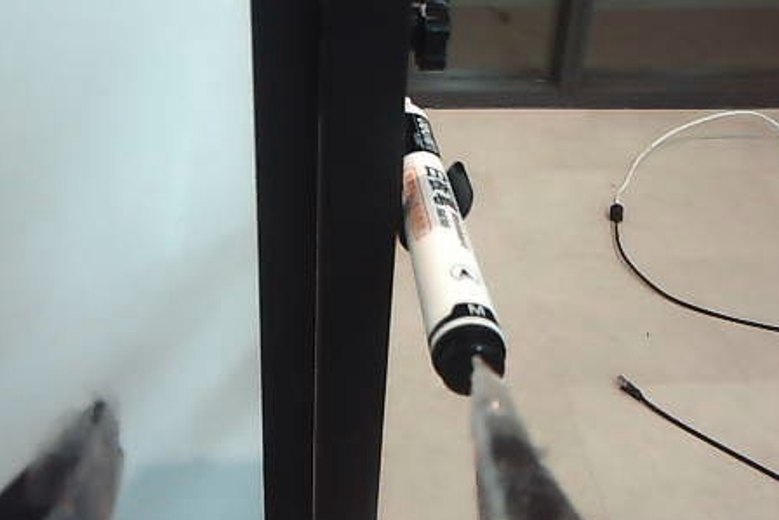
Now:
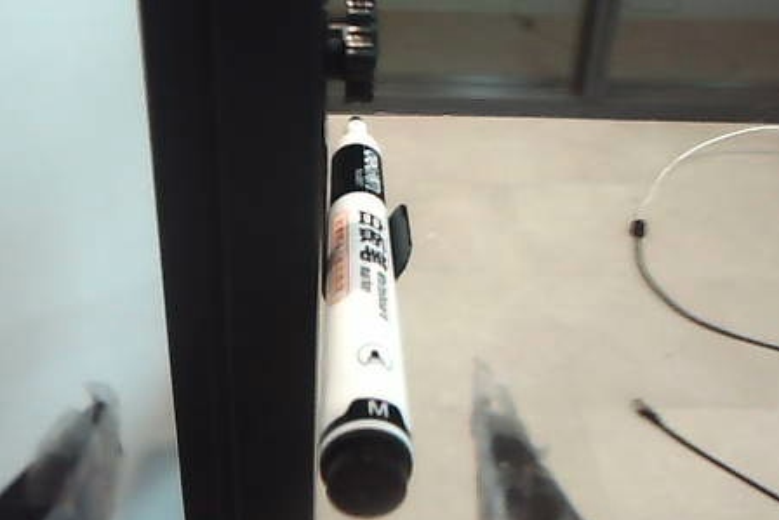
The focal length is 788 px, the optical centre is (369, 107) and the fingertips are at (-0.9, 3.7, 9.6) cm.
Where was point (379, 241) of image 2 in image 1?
[446, 189]
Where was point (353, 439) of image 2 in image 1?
[461, 332]
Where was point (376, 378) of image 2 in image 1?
[469, 288]
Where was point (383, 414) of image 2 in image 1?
[481, 313]
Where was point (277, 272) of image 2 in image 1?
[365, 216]
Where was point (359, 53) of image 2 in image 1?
[435, 26]
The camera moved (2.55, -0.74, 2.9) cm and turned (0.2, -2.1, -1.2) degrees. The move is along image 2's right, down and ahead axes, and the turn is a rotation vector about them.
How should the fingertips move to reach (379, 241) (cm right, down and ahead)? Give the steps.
Same point in image 1: (446, 189)
Lens distortion: small
With the camera's turn undone = (446, 189) rotated by (-0.2, 2.1, 1.2) degrees = (474, 194)
Disparity in x = 474 - 379 = 95 px
Pixels from centre = 474 - 369 = 105 px
Depth = (focal length * move right - pixels from centre * move ahead) / disparity = (788 * 2.55 - 105 * 2.9) / 95 = (2009.4 - 304.5) / 95 = 1704.9 / 95 = 17.9 cm
Right of the camera = (x - centre x) * depth / focal length = (379 - 369) * 17.9 / 788 = 0.2 cm
Down from the camera = (y - centre y) * depth / focal length = (241 - 107) * 17.9 / 788 = 3.0 cm
Offset = (right, down, depth) - fingertips = (0.2, 3.0, 17.9) - (-0.9, 3.7, 9.6) = (1.1, -0.7, 8.3) cm
Between the fingers? no
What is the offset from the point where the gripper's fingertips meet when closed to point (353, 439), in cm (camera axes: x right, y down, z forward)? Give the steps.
Same point in image 1: (461, 332)
Lens distortion: small
With the camera's turn undone = (461, 332) rotated by (-0.2, 2.1, 1.2) degrees = (486, 338)
Disparity in x = 486 - 353 = 133 px
Pixels from centre = 486 - 369 = 117 px
Depth = (focal length * move right - pixels from centre * move ahead) / disparity = (788 * 2.55 - 117 * 2.9) / 133 = (2009.4 - 339.3) / 133 = 1670.1 / 133 = 12.6 cm
Right of the camera = (x - centre x) * depth / focal length = (353 - 369) * 12.6 / 788 = -0.3 cm
Down from the camera = (y - centre y) * depth / focal length = (439 - 107) * 12.6 / 788 = 5.3 cm
Offset = (right, down, depth) - fingertips = (-0.3, 5.3, 12.6) - (-0.9, 3.7, 9.6) = (0.6, 1.6, 3.0) cm
Between the fingers? no
